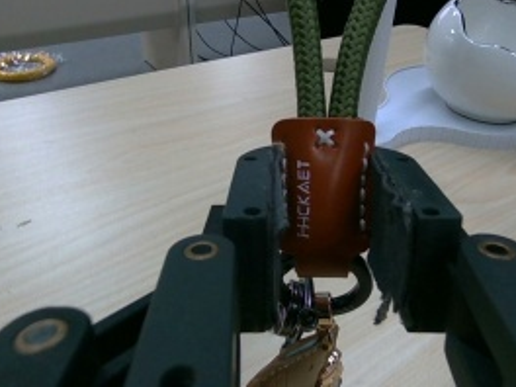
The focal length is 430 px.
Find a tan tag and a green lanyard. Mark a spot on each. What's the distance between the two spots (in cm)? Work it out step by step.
Tan tag: at (327, 143), depth: about 9.6 cm
Green lanyard: at (307, 73), depth: about 10.2 cm
Offset across the image: about 1.8 cm
Depth offset = 10.2 - 9.6 = 0.6 cm
Total distance = sqrt(offset across the image^2 + depth offset^2) = sqrt(1.8^2 + 0.6^2) = 1.9 cm
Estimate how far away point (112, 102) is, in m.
0.421
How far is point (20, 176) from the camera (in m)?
0.313
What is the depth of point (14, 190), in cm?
30.0
